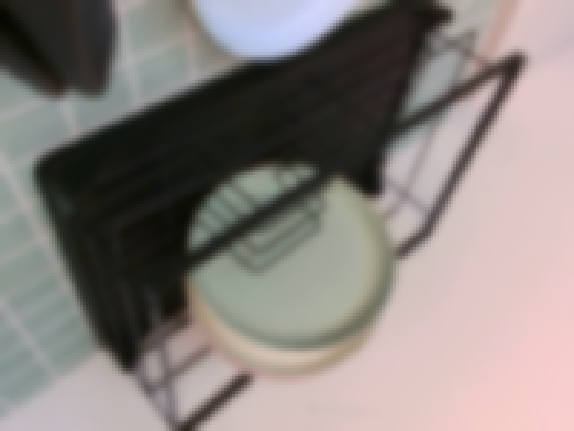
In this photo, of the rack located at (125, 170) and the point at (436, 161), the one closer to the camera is the rack located at (125, 170).
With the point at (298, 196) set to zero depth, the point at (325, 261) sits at 149 mm.
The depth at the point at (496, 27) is 710 mm.
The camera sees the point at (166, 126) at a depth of 354 mm.
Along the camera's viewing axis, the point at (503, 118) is 812 mm out.
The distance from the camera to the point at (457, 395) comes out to 535 mm.
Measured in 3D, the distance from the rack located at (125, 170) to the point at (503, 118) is 642 mm.
